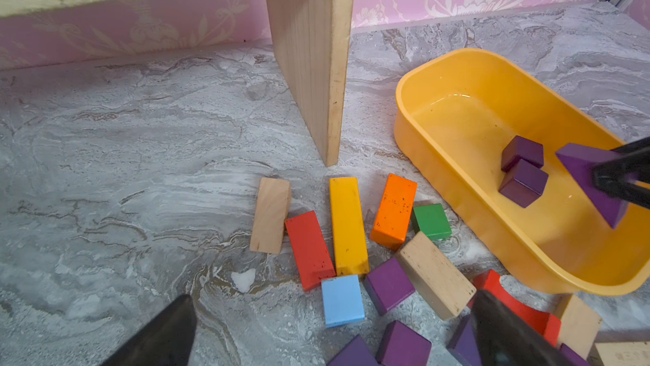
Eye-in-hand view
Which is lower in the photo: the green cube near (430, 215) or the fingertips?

The fingertips

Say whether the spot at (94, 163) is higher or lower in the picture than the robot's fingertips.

Higher

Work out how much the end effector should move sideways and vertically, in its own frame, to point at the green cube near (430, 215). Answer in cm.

9.4 centimeters to the right; 9.3 centimeters down

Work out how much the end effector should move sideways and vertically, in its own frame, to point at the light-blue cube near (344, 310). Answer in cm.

0.7 centimeters to the right; 11.4 centimeters down

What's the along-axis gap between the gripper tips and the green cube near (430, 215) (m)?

0.154 meters

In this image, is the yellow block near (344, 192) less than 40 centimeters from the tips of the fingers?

Yes

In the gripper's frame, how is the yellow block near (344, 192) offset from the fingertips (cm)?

1.0 centimeters to the right; 8.0 centimeters down; 17.0 centimeters forward

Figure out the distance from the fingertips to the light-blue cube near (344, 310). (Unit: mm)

137 millimeters

